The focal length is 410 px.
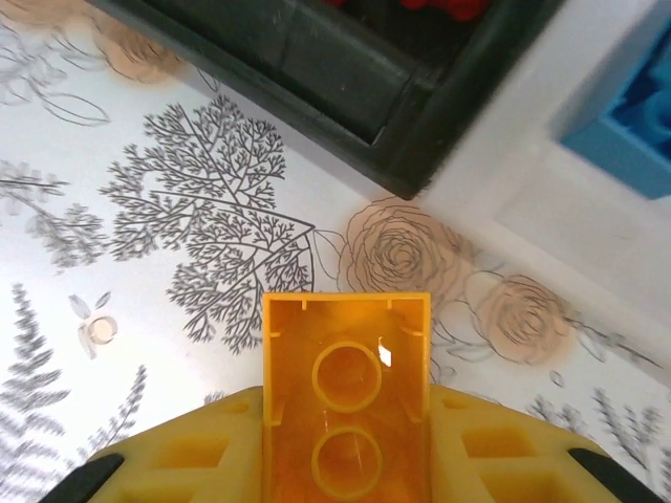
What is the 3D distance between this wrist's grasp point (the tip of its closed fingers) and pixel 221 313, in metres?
0.047

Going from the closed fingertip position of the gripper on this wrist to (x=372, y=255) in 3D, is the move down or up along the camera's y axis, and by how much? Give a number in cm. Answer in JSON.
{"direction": "up", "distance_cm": 3.4}

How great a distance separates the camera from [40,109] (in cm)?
12.4

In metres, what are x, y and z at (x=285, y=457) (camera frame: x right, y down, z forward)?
(-0.010, 0.039, 0.077)

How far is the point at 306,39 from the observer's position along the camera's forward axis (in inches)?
3.48

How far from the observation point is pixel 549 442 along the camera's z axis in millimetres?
65

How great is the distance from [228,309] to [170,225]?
1.20 inches

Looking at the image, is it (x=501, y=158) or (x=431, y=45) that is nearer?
(x=501, y=158)

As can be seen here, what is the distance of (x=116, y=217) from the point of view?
0.121 meters

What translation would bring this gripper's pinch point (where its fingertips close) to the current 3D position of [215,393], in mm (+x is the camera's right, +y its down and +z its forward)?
(-36, 5, 23)

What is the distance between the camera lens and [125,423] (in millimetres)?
114

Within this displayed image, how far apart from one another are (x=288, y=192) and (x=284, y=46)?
0.146 feet

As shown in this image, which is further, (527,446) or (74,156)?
(74,156)

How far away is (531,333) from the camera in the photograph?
125 mm

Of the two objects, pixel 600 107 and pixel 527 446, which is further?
pixel 600 107

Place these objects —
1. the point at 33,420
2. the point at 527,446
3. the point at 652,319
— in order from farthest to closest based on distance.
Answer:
1. the point at 33,420
2. the point at 652,319
3. the point at 527,446

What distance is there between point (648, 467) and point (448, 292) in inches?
3.13

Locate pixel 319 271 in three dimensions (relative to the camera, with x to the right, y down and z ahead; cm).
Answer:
(-0.6, 0.6, 12.3)

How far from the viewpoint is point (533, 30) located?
0.069 meters

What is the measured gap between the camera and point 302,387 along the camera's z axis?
0.252ft

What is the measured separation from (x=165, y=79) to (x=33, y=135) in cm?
4.3

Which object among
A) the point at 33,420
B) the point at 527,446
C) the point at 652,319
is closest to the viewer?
the point at 527,446

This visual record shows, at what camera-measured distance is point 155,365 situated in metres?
0.117

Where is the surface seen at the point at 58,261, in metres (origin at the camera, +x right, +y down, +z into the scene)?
(-0.082, 0.003, 0.119)

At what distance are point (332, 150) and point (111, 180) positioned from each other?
2.79 inches

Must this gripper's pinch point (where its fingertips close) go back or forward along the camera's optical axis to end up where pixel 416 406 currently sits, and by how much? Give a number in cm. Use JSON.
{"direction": "back", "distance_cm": 1.7}

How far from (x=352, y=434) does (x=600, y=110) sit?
10.3cm
